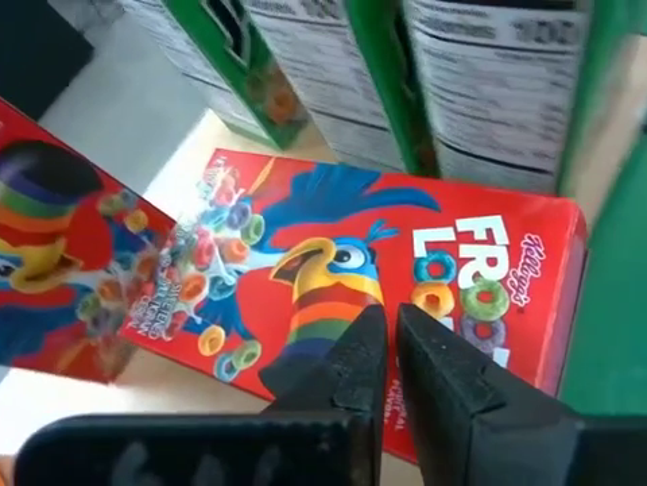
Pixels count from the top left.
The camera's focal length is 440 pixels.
How far from the spot at 105,258 is the spot at 644,72, in millimeters? Roughly is fine.
=> 212
If you measured from the camera, would the spot at 131,392 or the spot at 502,400 be closer?
=> spot at 502,400
distance from camera to the spot at 27,285, in millimeters? Roughly is fine.
=> 145
Could you work out the distance between the spot at 27,285 and the spot at 131,392, in millimeters? Roughly is fine.
=> 61
Determine whether the spot at 558,273 is located at a distance greater than 200 mm from the camera. Answer yes or no.
=> no
What is the depth value of the spot at 248,332, in millimeters? Roughly is fine.
=> 121
Work out how far the spot at 644,72 is from the camera's viewpoint. Report lengths in millimeters. Roughly is fine.
=> 156
Is the spot at 105,258 more distant from the camera than 300 mm? Answer yes or no.
=> no
